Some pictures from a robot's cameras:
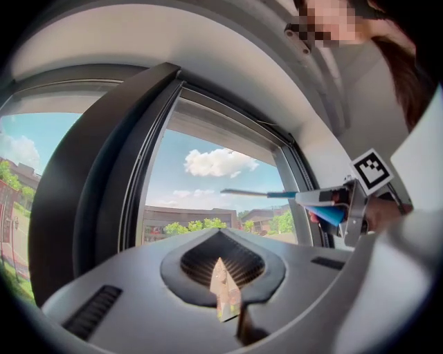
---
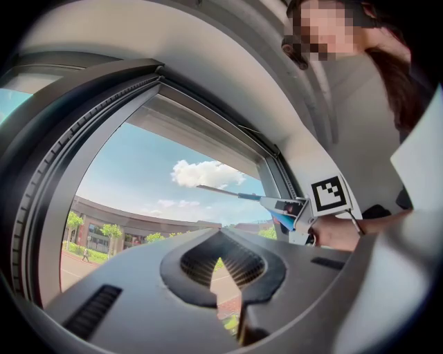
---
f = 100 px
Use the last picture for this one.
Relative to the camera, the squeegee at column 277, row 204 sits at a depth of two hundred five millimetres.
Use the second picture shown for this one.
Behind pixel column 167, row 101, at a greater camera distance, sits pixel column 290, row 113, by one hundred thirty-seven millimetres.
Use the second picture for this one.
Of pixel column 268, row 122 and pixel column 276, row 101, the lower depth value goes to pixel column 276, row 101.
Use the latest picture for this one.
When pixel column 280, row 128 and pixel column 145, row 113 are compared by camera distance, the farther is pixel column 280, row 128.
